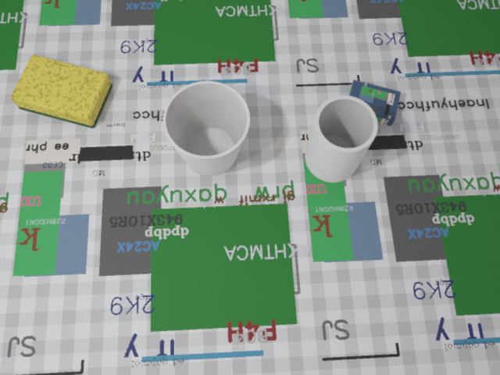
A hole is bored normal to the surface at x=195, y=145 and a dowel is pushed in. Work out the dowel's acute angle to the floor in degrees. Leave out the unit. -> 90
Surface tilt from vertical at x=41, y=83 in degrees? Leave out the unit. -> 90
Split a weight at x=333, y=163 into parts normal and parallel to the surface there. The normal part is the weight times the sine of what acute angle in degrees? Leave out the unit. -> 1
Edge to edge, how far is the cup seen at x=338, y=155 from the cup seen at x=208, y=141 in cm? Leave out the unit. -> 6.6
